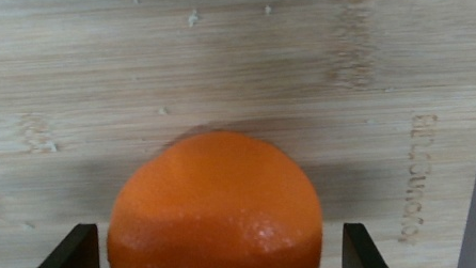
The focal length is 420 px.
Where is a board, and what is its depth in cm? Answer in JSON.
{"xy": [323, 20], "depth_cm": 14.5}
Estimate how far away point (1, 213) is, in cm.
17.7
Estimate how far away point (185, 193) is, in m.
0.13
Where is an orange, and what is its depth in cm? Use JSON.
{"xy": [215, 239], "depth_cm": 12.1}
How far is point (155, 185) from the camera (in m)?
0.13
